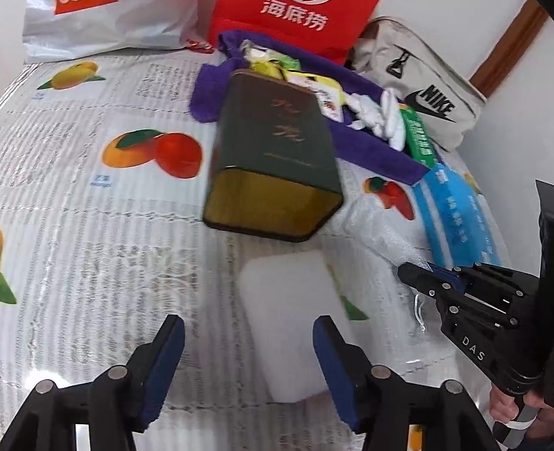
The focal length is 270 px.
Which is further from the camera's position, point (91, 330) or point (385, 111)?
point (385, 111)

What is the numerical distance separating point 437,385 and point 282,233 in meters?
0.20

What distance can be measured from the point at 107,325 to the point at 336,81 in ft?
1.47

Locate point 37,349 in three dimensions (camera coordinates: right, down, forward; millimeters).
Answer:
(-133, 66, 89)

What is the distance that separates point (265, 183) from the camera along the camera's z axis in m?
0.14

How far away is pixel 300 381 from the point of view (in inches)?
5.13

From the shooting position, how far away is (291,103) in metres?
0.18

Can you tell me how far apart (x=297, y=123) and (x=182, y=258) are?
11.6 centimetres

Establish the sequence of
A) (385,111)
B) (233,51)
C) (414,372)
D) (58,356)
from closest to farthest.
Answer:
(58,356) → (414,372) → (233,51) → (385,111)

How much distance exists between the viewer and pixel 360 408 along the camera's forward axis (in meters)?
0.06

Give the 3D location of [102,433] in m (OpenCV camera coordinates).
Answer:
(-0.041, 0.049, 0.038)

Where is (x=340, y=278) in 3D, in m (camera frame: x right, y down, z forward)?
(0.049, 0.040, 0.197)

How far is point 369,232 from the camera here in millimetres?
217

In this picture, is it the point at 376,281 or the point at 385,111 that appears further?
the point at 385,111

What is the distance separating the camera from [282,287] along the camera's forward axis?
6.16 inches

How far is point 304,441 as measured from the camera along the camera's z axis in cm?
12.2

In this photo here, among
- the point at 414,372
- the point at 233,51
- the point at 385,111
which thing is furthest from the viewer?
the point at 385,111

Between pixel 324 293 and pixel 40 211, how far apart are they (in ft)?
0.67

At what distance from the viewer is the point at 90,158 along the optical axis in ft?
0.54

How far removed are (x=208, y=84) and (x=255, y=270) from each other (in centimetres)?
16.3

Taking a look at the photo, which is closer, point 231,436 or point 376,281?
point 231,436

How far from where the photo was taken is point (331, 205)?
160 mm

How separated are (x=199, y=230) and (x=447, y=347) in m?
0.26
